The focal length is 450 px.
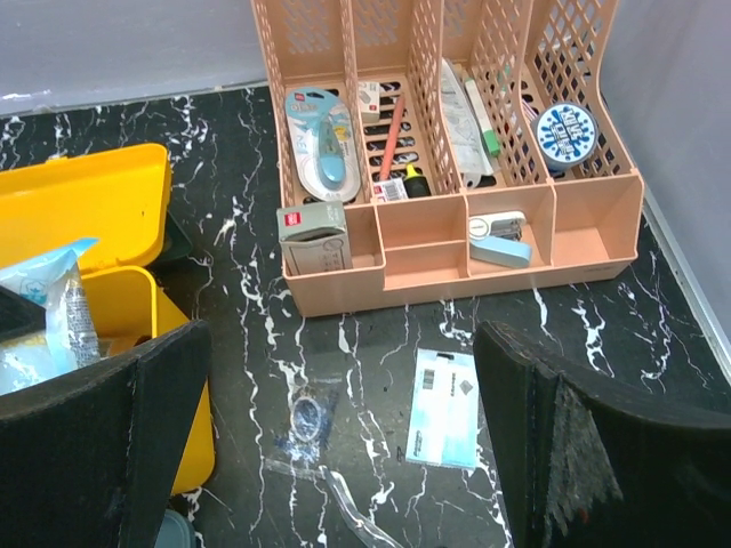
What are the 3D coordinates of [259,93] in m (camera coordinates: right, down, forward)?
(-0.138, -0.241, 0.581)

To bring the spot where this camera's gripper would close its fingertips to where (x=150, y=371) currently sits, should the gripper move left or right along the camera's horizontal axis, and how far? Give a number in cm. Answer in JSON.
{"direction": "left", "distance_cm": 4.2}

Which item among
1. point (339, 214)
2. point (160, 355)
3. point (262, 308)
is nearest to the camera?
point (160, 355)

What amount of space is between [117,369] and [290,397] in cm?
32.8

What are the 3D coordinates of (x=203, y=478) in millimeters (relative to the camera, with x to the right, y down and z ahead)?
(-133, 164, 364)

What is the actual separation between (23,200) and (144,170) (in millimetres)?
117

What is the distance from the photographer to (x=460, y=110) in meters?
0.523

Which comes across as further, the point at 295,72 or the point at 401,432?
the point at 295,72

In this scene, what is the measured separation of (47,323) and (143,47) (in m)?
0.423

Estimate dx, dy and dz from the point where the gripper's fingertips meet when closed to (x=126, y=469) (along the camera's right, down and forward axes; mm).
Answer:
(-42, 23, -57)

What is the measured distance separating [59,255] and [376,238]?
0.236 meters

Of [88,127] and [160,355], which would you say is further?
[88,127]

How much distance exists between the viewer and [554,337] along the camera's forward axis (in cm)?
43.2

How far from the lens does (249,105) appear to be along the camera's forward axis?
572 mm

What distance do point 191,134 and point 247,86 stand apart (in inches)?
4.02

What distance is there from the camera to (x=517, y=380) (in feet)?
0.359

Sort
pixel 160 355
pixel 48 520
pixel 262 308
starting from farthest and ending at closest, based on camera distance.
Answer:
pixel 262 308
pixel 160 355
pixel 48 520

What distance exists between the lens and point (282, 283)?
18.13 inches

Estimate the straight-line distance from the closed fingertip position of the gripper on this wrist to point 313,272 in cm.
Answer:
24.6

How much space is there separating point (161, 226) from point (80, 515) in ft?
1.075

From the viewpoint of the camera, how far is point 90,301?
0.347 m

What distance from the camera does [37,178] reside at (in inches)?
16.76

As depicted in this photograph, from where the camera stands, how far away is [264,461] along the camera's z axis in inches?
15.20

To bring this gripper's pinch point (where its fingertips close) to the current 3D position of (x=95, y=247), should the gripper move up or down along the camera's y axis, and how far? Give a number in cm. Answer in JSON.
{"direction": "up", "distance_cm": 4.4}

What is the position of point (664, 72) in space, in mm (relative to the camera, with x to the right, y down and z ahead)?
(338, -233, 503)

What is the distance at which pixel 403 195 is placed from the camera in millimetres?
481

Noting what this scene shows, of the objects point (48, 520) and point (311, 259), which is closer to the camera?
point (48, 520)
